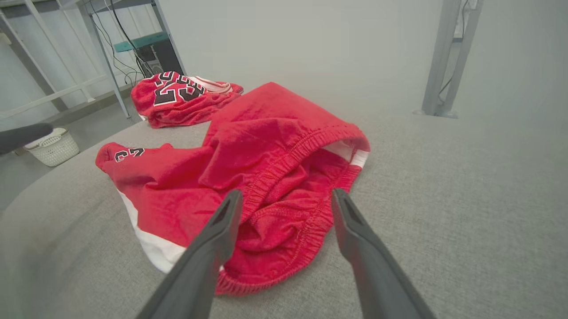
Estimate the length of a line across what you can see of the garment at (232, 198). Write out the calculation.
Actual size ≈ 22.9 cm
Edge pixels: (137, 235), (368, 147)
Apparent size = √((368 − 137)² + (235 − 147)²) = 247 px
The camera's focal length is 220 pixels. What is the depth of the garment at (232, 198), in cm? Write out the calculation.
Distance = focal length × actual size ÷ apparent size = 220 × 22.9 ÷ 247 = 20.4 cm
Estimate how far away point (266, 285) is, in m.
0.139
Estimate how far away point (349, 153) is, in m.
0.228
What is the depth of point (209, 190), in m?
0.204
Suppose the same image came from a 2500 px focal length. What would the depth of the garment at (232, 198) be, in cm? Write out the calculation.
Distance = focal length × actual size ÷ apparent size = 2500 × 22.9 ÷ 247 = 231.8 cm
